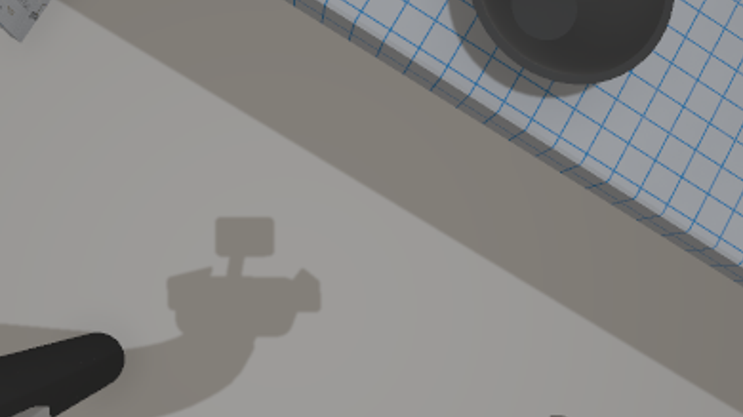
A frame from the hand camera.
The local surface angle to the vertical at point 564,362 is 90°.
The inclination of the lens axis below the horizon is 80°.
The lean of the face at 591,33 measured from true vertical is 45°.
